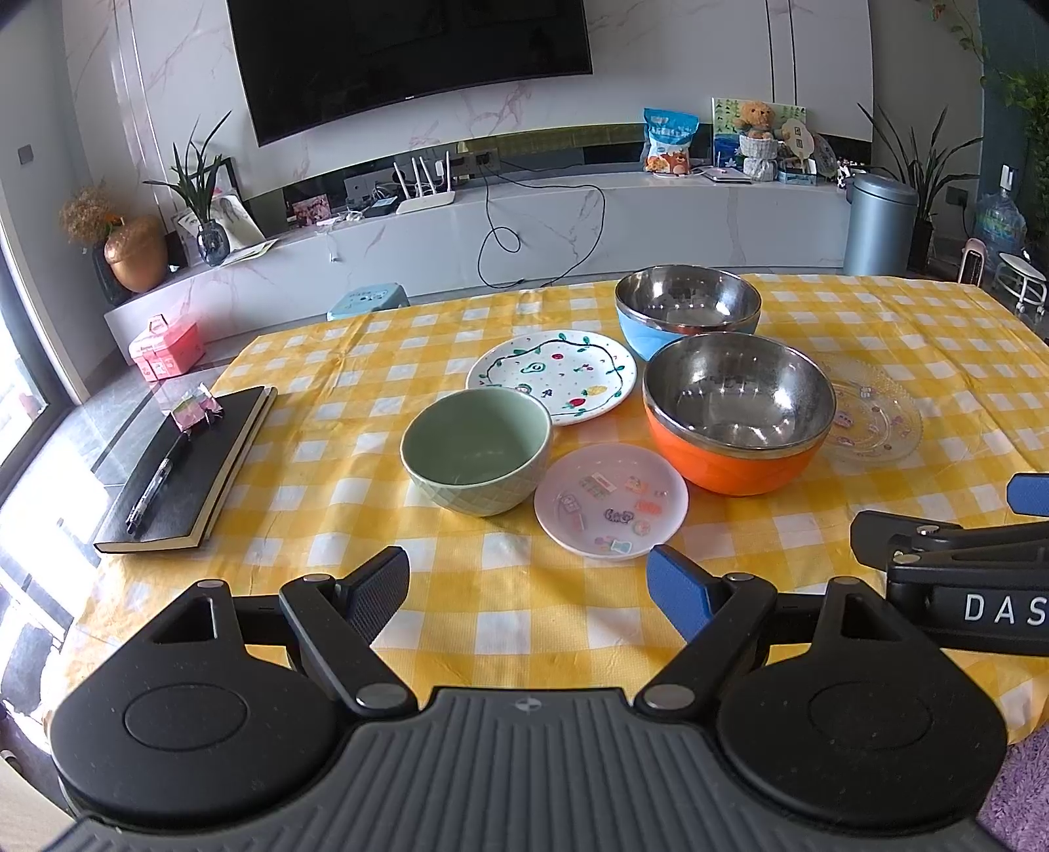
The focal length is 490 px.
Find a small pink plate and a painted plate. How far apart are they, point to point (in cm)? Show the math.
Small pink plate: pixel (612, 500), depth ≈ 31.3 cm
Painted plate: pixel (554, 377), depth ≈ 42.2 cm
Offset across the image ≈ 9.8 cm
Depth offset = 42.2 − 31.3 = 10.9 cm
Total distance = √(offset across the image² + depth offset²) = √(9.8² + 10.9²) = 14.7 cm
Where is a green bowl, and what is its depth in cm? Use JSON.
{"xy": [475, 453], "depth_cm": 34.2}
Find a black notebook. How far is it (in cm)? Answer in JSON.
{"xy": [190, 459], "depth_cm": 37.8}
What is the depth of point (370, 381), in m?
0.473
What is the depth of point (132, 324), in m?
1.611
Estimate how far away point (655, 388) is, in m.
0.304
